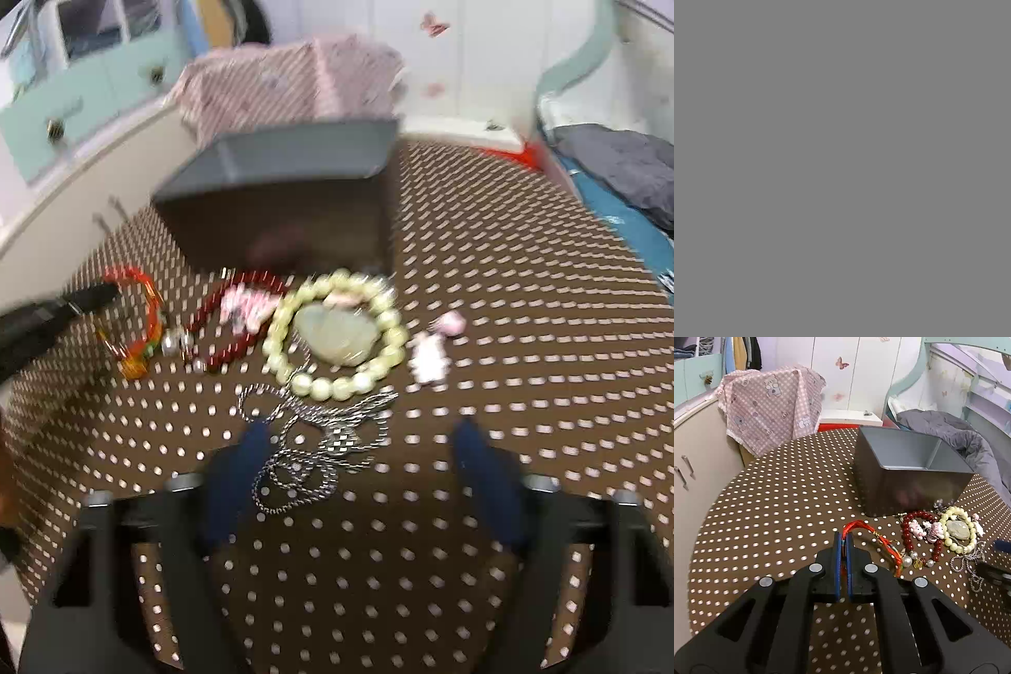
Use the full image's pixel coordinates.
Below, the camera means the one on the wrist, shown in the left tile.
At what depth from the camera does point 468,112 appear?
3.770ft

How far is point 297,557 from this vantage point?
4.01 inches

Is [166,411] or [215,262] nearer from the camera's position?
[166,411]

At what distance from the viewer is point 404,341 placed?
0.498 ft

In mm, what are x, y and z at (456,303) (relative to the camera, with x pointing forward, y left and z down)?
(163, -64, -18)

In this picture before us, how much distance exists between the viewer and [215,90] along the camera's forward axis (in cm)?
71.9

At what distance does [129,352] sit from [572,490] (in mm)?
248

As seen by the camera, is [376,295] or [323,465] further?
[376,295]

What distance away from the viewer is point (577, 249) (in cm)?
17.3

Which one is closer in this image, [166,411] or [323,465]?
[323,465]

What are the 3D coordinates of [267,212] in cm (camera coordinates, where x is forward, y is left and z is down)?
(15.3, 3.6, -6.3)

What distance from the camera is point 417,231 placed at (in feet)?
0.657

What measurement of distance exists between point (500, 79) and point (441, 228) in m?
1.480

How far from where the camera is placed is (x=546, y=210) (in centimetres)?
20.1

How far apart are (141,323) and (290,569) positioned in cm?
17.7

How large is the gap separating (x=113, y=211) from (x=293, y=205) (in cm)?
78.9

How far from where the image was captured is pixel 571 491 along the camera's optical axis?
3.74 inches
